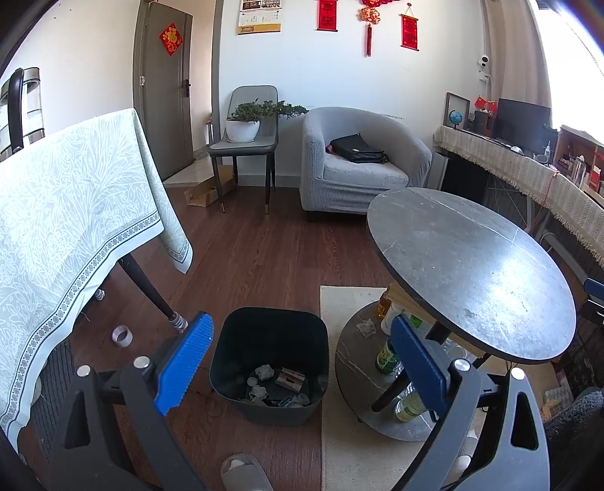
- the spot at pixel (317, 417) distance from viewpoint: 52 cm
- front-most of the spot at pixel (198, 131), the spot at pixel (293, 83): the spot at pixel (293, 83)
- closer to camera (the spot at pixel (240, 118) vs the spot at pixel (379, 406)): the spot at pixel (379, 406)
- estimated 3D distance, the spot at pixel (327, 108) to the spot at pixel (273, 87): 41 cm
